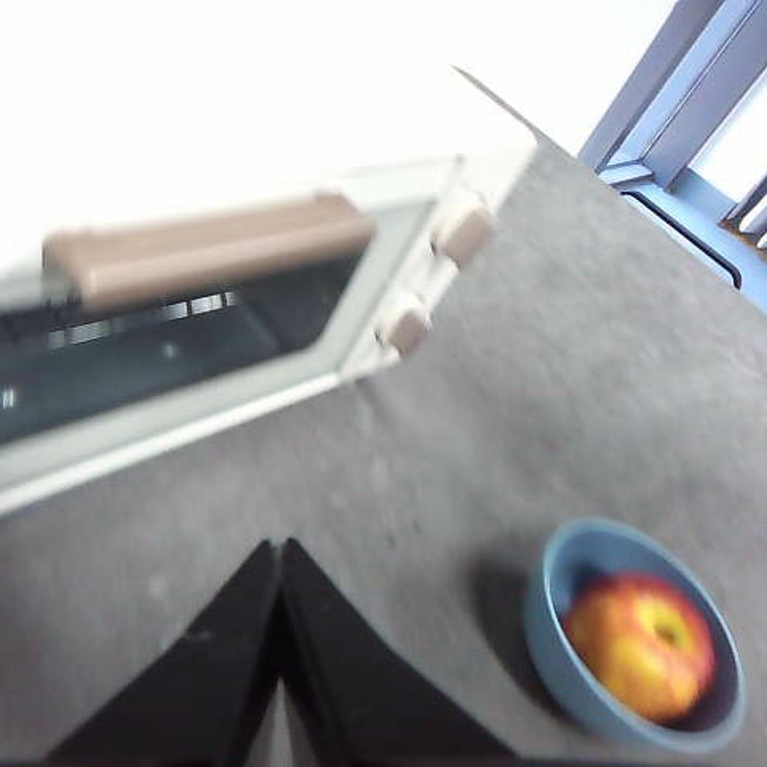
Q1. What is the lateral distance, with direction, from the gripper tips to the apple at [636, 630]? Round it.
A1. About 0.18 meters to the right.

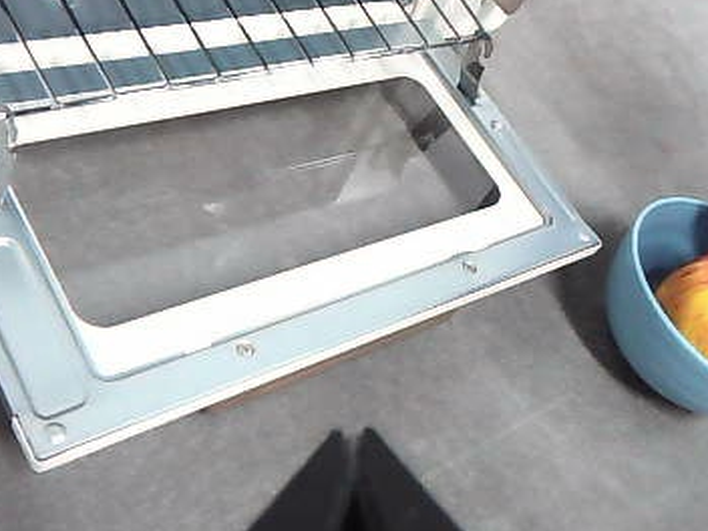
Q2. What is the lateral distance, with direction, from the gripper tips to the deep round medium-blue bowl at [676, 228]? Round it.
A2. About 0.17 meters to the right.

